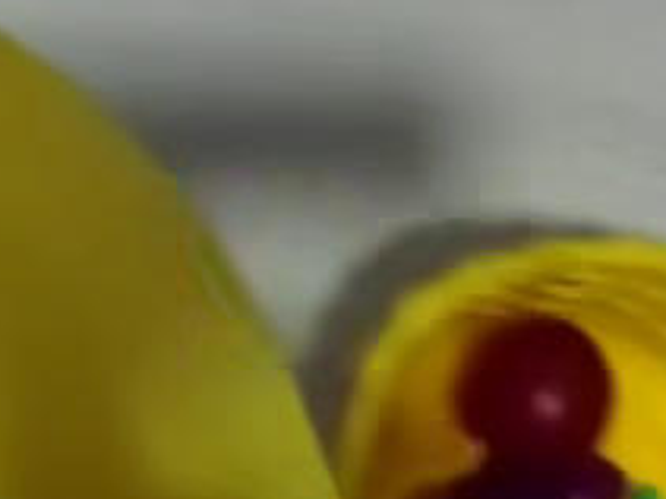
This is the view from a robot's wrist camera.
- I want to know how far the small red fruit at (538, 386) is from the camera. Use centimetres. No need to be exact.
= 35
- The spot at pixel (282, 345) is less than 70 centimetres from camera, true? Yes or no?
= yes
- How far away does the spot at pixel (443, 358) sit from the point where this was shot? Use centimetres. No need to be exact.
= 37
- Depth of the spot at pixel (421, 440) from the viewer? Use centimetres. No need to be exact.
= 38
- How much is the distance from the spot at pixel (424, 124) to the small red fruit at (538, 386)? Use centimetres. No need to be exact.
= 10
- Work out how far the spot at pixel (304, 45) is from the camera's viewpoint. Use centimetres. No need to be exact.
= 40
